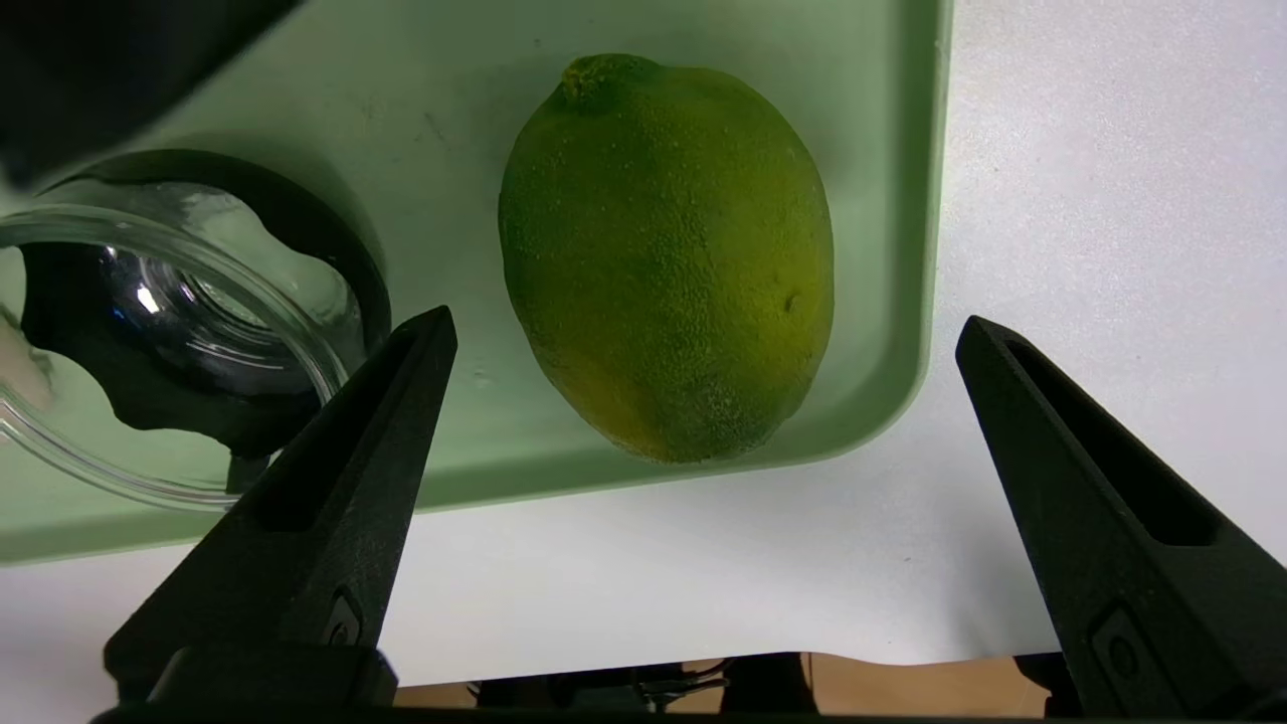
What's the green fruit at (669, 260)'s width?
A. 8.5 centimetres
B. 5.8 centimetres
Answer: B
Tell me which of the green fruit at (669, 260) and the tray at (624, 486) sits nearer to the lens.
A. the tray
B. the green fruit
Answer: B
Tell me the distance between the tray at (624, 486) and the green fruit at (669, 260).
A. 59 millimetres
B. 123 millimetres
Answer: B
